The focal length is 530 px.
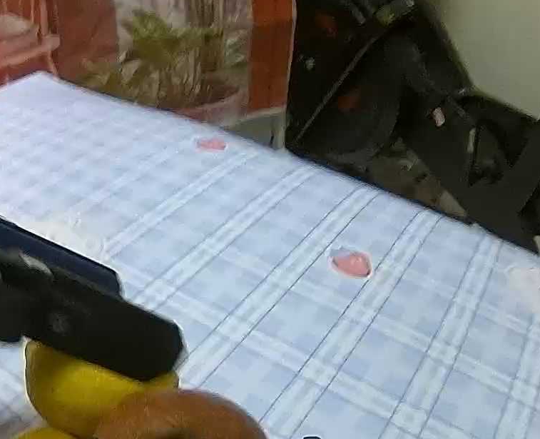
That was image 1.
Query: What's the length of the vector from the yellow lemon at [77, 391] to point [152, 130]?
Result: 32.7 cm
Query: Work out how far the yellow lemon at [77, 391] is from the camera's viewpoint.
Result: 16.7 cm
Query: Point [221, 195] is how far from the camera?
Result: 37.5 cm
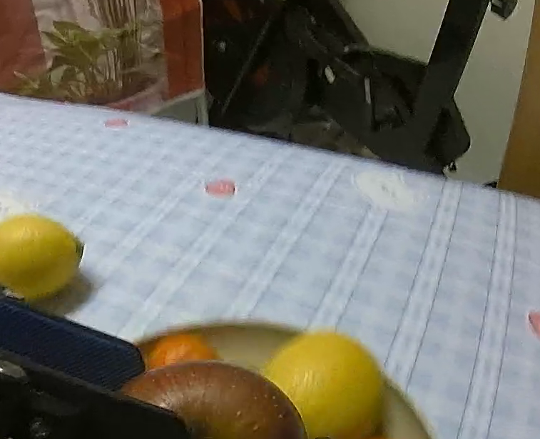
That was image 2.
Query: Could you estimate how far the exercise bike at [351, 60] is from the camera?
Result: 87.4 cm
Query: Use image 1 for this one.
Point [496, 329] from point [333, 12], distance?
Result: 98.2 cm
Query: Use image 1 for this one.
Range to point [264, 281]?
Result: 30.3 cm
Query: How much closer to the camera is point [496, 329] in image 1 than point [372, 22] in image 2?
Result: 103.5 cm
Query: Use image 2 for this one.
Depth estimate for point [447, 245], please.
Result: 37.7 cm
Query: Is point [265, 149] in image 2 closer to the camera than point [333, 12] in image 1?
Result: yep
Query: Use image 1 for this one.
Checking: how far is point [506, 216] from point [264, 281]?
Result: 77.4 cm
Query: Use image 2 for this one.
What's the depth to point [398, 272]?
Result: 35.1 cm
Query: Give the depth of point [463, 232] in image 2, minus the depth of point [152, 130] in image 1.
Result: -7.0 cm
